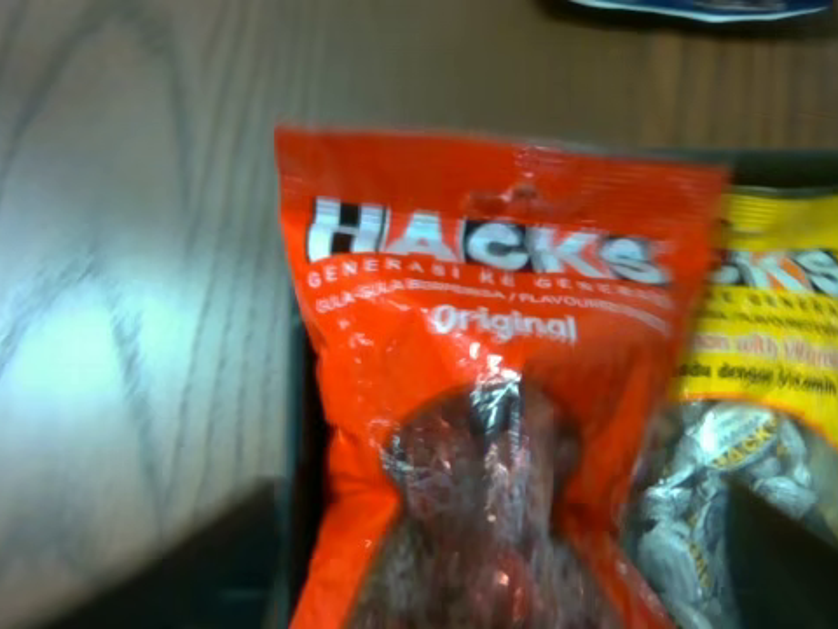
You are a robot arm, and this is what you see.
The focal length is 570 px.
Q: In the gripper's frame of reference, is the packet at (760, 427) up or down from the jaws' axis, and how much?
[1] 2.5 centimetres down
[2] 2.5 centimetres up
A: 1
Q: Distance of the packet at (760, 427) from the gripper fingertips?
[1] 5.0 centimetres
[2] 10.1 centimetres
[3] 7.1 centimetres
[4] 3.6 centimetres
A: 2
